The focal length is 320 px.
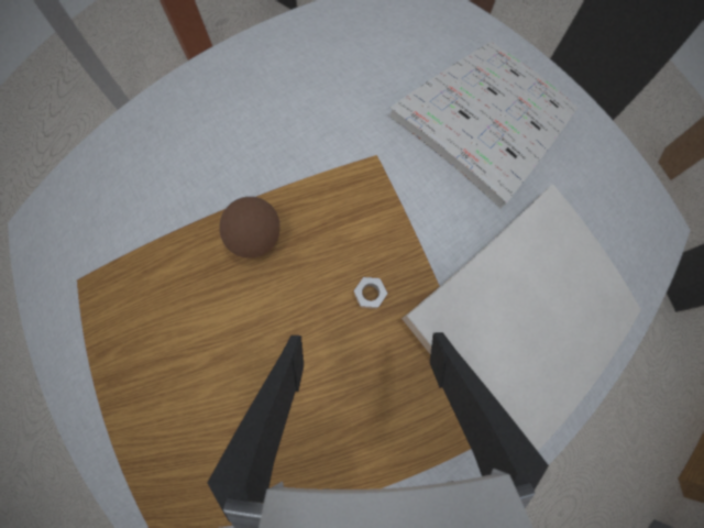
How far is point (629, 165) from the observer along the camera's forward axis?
1.138ft

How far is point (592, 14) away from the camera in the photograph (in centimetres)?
68.6

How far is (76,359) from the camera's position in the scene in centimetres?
27.0

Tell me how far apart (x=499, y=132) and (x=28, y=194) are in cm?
236.1

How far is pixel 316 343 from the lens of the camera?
28.2 cm

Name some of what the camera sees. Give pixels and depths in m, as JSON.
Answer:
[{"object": "nut", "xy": [376, 286], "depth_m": 0.286}, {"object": "box", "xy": [534, 315], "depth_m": 0.261}, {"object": "ball", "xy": [250, 227], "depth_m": 0.254}]

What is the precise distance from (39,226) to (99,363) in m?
0.26

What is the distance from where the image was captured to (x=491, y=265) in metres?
0.27

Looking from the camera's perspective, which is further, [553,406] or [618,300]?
[618,300]

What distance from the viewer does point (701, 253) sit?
941 millimetres

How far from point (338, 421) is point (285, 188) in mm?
236

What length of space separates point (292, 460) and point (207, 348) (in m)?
0.13

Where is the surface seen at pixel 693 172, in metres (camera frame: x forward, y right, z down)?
(1.299, 2.528, -0.680)

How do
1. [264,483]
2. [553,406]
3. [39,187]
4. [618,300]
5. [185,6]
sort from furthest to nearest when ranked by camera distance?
[185,6]
[39,187]
[618,300]
[553,406]
[264,483]

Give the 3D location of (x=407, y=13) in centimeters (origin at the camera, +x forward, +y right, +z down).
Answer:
(41.6, 9.4, -42.2)

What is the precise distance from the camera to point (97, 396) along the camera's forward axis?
0.850ft

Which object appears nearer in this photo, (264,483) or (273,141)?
(264,483)

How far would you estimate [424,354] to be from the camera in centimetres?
28.0
